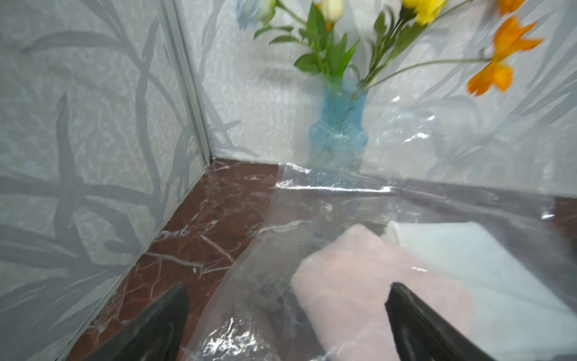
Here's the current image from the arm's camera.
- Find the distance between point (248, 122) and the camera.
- Point (248, 122) sits about 51.8 centimetres away.
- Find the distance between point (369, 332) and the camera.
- Point (369, 332) sits about 23.4 centimetres away.
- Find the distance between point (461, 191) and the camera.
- Point (461, 191) sits about 45.8 centimetres away.
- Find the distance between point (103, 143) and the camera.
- Point (103, 143) sits about 31.0 centimetres away.
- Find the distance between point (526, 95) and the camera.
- Point (526, 95) sits about 39.1 centimetres away.
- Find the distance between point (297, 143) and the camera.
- Point (297, 143) sits about 52.6 centimetres away.
